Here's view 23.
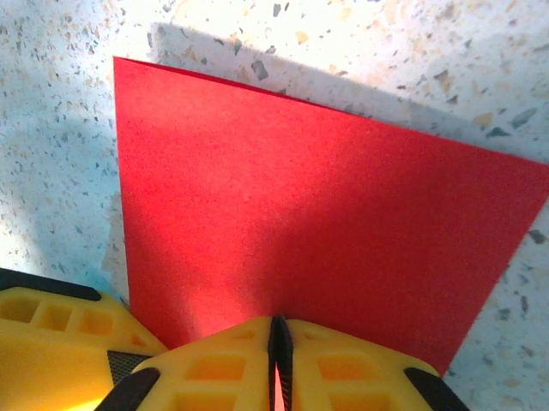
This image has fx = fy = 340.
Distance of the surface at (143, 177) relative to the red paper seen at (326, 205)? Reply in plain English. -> Looks like 5.6 cm.
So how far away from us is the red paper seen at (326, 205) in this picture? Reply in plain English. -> Approximately 7.5 cm.
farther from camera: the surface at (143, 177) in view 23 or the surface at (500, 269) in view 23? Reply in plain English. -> The surface at (143, 177) in view 23 is more distant.
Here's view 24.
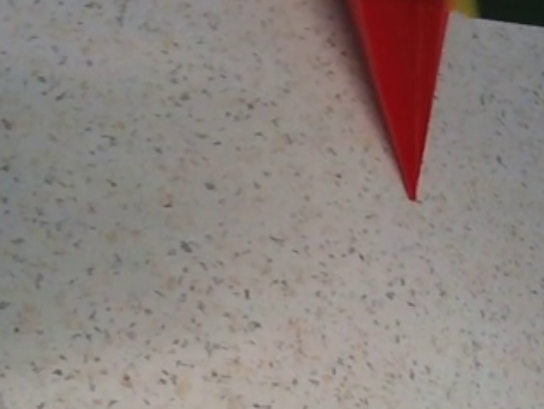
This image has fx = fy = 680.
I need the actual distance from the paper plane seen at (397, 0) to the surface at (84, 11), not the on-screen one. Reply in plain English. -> Around 13.7 cm.
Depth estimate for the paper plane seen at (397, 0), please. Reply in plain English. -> Approximately 30.5 cm.
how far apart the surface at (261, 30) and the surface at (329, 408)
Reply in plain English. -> I get 15.5 cm.
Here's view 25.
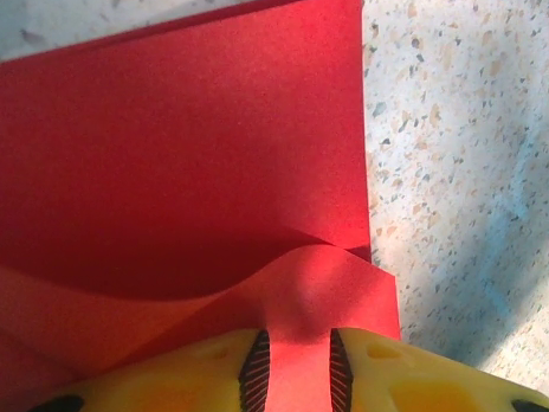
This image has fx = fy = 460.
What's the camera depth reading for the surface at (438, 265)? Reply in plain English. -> Roughly 13.0 cm.
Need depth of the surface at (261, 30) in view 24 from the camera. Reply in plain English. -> Looks like 28.8 cm.
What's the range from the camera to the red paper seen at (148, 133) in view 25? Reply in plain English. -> Its depth is about 6.1 cm.
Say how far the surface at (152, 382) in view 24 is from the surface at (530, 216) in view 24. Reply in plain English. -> Around 22.8 cm.
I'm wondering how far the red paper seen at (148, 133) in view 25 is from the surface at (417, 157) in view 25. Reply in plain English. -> Approximately 6.6 cm.
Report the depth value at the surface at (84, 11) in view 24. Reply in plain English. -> Its depth is about 24.2 cm.
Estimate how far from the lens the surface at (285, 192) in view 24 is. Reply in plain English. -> About 27.2 cm from the camera.
